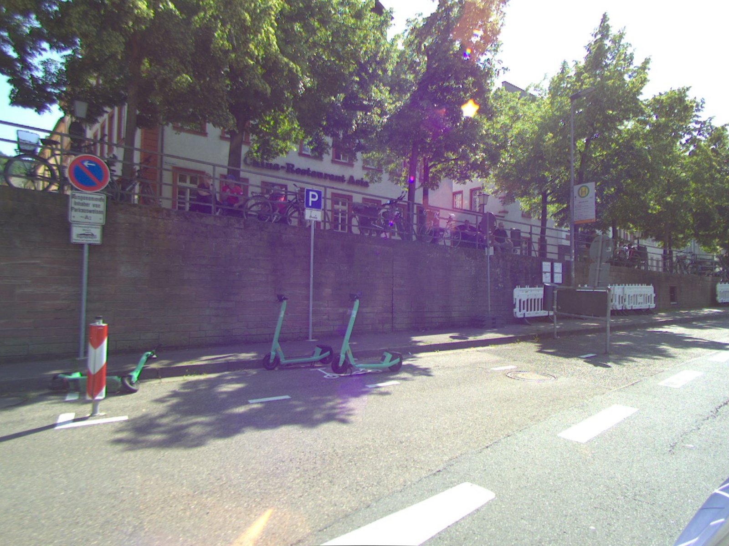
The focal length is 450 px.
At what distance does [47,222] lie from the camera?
724cm

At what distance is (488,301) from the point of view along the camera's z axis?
12.8m

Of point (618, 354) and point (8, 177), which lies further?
point (618, 354)

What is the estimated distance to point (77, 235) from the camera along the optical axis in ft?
24.0

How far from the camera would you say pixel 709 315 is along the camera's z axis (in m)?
16.3

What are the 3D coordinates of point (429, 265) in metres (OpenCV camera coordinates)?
(1.68, -0.18, 11.65)

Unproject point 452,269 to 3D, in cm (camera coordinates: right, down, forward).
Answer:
(236, -10, 1210)

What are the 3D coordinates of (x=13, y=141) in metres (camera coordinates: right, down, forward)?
(-5.68, -2.06, 7.32)

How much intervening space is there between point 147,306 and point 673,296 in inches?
795

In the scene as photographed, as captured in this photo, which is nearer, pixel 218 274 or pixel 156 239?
pixel 156 239

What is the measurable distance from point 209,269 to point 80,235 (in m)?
2.15

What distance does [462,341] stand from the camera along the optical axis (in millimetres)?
9571

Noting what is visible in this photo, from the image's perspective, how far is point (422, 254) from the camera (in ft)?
37.9

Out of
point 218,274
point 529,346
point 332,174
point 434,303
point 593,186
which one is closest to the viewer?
point 218,274

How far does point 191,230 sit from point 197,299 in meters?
1.25

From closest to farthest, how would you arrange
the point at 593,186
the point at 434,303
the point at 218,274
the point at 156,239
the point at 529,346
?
the point at 156,239
the point at 218,274
the point at 529,346
the point at 434,303
the point at 593,186

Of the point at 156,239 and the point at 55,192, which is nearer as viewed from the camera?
the point at 55,192

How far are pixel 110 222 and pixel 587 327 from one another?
11.4m

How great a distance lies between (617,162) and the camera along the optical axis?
51.4 feet

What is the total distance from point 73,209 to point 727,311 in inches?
848

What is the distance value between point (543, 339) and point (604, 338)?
1427mm

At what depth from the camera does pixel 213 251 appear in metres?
8.64

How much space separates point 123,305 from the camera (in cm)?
779
